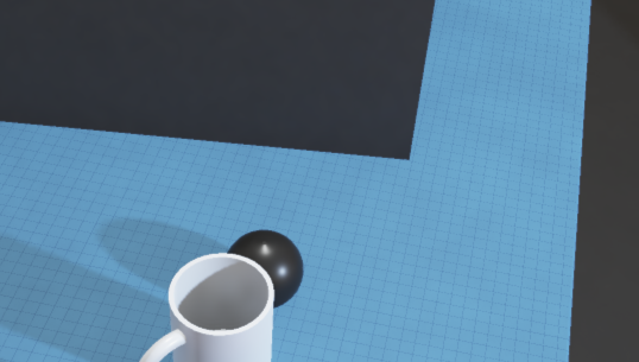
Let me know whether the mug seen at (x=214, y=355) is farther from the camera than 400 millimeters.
Yep

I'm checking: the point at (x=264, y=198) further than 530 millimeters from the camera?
Yep

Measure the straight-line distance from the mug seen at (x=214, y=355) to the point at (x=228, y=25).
About 262 millimeters

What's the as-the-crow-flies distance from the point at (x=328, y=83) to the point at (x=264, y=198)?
About 104 millimeters

